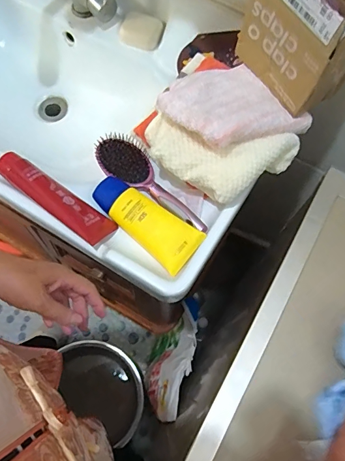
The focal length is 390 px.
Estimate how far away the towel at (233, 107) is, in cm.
56.8
